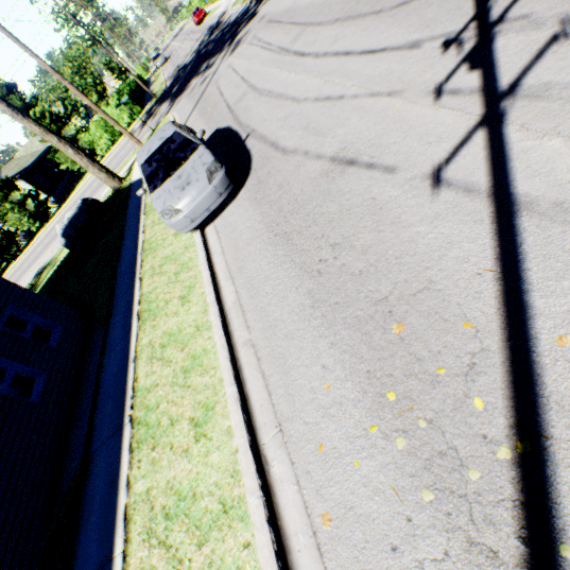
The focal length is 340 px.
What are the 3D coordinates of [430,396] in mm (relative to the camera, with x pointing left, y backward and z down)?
(-1215, -2902, 921)

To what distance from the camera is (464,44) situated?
4.97 m

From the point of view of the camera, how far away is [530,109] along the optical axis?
3623mm

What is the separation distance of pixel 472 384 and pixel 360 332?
1176mm

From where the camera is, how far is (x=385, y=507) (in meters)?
2.73

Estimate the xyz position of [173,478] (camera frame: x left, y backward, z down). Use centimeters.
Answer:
(135, -423, 232)

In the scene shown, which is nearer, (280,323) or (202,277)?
(280,323)

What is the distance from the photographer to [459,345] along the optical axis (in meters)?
2.95

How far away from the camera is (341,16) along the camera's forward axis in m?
9.24

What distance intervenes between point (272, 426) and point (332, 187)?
3560mm

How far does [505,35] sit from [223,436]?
6.37 meters

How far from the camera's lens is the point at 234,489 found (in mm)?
3579

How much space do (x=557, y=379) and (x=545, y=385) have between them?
9cm

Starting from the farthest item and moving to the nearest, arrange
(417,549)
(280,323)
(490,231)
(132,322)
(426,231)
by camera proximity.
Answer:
(132,322) → (280,323) → (426,231) → (490,231) → (417,549)

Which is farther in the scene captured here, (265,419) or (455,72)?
(455,72)

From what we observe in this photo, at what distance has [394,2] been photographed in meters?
7.39

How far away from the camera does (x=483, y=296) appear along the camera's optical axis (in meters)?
3.01

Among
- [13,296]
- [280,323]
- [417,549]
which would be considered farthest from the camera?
[13,296]

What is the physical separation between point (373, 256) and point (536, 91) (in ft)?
8.31

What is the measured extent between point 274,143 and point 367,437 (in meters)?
6.60

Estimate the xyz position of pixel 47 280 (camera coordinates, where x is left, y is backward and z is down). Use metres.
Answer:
(12.44, -17.70, -0.27)

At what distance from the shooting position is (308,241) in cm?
503

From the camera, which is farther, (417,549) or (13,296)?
(13,296)
